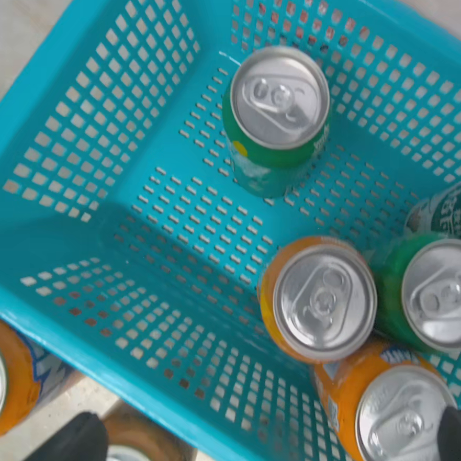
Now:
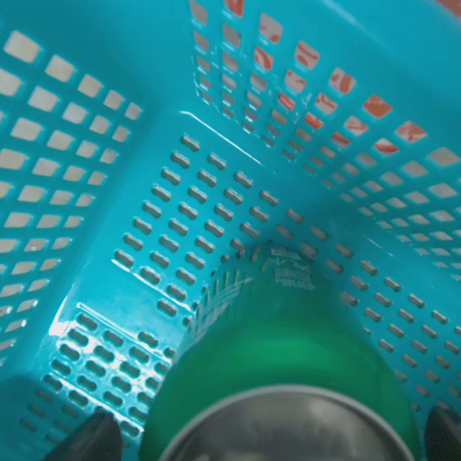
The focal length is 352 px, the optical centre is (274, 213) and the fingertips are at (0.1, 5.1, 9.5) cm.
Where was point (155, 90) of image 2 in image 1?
[208, 37]
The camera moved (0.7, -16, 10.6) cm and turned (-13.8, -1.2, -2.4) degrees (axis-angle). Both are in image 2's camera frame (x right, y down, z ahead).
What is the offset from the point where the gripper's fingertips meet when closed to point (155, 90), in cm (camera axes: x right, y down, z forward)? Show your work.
In image 1: (208, 37)
Lens distortion: small, but non-square pixels can throw off triangulation
Depth ≈ 14.9 cm
Right of the camera ≈ -5.1 cm
Down from the camera ≈ -4.9 cm
From the fingertips = (right, down, depth) − fingertips = (-5.1, -4.9, 14.9) − (0.1, 5.1, 9.5) = (-5.2, -10.0, 5.4) cm
Between the fingers? no
